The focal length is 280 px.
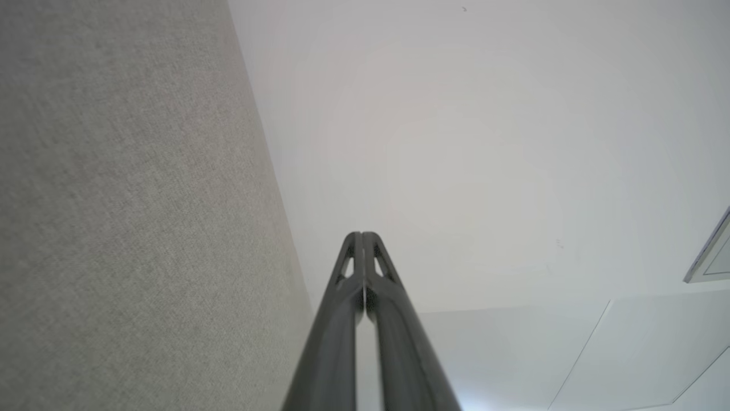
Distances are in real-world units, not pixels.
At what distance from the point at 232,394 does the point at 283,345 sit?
5.09 inches

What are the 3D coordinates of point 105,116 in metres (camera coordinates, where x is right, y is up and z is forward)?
(-0.149, 0.044, 0.158)

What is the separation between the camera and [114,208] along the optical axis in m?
0.159

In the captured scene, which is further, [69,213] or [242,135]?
[242,135]

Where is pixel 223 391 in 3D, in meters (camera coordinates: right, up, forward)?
(-0.124, -0.177, 0.244)

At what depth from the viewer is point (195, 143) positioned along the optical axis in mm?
236

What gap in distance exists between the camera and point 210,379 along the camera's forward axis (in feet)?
0.744

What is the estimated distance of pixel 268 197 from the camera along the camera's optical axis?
15.15 inches

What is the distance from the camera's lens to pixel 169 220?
0.651 ft

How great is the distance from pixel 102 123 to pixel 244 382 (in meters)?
0.261

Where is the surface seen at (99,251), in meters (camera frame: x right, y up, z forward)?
(-0.144, -0.032, 0.148)

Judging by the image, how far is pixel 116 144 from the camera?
16.4cm

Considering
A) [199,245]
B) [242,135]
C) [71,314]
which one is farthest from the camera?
[242,135]

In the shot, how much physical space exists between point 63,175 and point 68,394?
108 millimetres

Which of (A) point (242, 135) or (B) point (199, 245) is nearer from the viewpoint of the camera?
(B) point (199, 245)

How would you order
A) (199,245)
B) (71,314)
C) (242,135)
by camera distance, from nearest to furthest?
(71,314) → (199,245) → (242,135)

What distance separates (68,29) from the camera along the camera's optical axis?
0.140m

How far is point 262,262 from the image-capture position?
1.120 feet

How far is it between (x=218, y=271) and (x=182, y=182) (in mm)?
84

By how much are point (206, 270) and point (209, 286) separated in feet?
0.043

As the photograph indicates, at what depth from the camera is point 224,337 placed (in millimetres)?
251

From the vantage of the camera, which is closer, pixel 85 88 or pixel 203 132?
pixel 85 88

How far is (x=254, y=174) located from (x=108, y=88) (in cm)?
19.0
